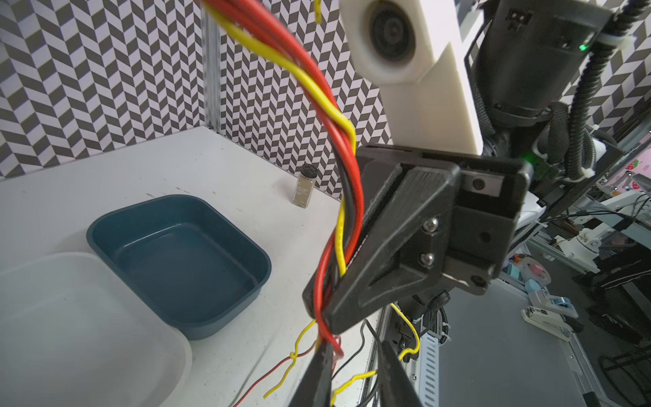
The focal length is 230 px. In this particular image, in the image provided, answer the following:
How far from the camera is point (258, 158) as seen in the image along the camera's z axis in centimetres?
78.3

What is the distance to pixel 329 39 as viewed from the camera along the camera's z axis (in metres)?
0.57

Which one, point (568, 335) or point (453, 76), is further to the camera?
point (568, 335)

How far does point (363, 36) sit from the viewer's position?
0.10 m

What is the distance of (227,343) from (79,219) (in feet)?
1.19

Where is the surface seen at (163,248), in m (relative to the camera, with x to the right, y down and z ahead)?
(-0.360, 0.046, 0.435)

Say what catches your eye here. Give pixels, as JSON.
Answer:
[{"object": "cables", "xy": [352, 197]}]

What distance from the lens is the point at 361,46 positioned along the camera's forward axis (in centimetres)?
9.8

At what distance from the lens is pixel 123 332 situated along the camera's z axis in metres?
0.33

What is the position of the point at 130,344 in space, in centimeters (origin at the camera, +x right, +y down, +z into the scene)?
(-31.2, 15.9, 32.1)

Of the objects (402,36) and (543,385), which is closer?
(402,36)

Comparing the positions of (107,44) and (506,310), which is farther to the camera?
(506,310)

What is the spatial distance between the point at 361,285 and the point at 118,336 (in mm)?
425

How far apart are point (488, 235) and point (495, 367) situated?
0.53 metres

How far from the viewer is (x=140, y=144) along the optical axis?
611 mm

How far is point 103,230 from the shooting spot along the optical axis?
1.195 ft

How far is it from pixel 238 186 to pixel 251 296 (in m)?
0.36

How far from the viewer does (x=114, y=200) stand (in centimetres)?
46.9
